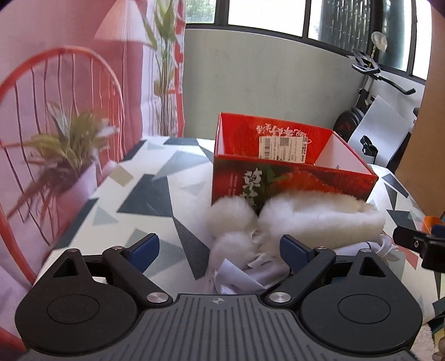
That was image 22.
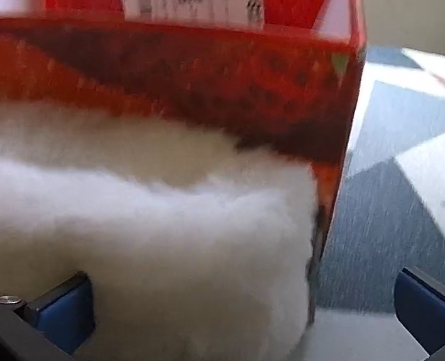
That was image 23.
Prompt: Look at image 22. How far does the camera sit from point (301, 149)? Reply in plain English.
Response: Point (301, 149) sits about 522 millimeters away.

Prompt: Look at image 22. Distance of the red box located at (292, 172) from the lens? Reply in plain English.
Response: The depth is 312 millimeters.

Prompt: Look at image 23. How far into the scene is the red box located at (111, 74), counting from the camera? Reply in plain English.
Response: It's about 203 millimeters away.

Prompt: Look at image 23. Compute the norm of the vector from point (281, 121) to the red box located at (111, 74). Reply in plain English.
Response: Straight line: 78 millimeters.

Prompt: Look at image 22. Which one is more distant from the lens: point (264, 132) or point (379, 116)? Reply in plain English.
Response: Point (379, 116) is deeper.

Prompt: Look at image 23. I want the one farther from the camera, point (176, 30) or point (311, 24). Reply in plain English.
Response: Point (311, 24) is further away.

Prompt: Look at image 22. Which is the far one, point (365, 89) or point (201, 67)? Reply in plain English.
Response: The more distant is point (201, 67).

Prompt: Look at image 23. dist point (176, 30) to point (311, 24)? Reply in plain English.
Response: roughly 238 millimeters

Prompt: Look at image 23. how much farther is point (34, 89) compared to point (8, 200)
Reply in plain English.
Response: Roughly 86 millimeters.

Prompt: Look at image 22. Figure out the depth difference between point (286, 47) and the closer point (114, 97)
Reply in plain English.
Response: Around 940 millimeters, I think.

